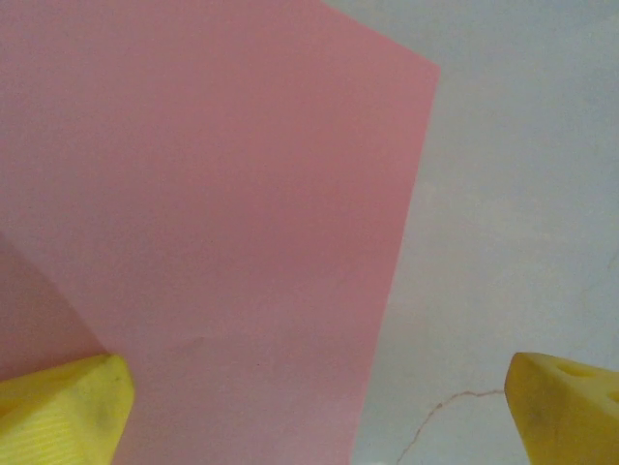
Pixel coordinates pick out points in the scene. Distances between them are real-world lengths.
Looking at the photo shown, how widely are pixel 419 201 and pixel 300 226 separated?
0.146 feet

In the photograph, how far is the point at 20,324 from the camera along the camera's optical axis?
0.09 meters

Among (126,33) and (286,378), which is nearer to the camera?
(126,33)

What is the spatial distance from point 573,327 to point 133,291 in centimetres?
17.8

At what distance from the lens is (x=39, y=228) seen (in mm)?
88

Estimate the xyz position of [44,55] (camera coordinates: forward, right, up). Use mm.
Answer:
(87, -61, 41)

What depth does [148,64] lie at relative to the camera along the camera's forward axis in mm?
95

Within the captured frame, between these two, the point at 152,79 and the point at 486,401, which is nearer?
the point at 152,79

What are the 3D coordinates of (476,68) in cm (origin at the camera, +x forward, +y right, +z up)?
(13.8, 6.1, 6.0)

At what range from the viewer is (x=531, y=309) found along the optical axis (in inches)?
6.10

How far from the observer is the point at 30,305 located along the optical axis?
8.8 cm

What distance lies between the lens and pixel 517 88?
147 mm

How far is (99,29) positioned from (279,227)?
0.217 ft

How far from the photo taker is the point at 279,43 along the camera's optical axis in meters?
0.11

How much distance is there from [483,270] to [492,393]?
0.163 feet

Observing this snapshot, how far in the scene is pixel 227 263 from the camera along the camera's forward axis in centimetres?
10.5

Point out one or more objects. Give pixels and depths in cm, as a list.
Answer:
- sheet (213, 194): 10.3 cm

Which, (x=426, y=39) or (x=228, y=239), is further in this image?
(x=426, y=39)
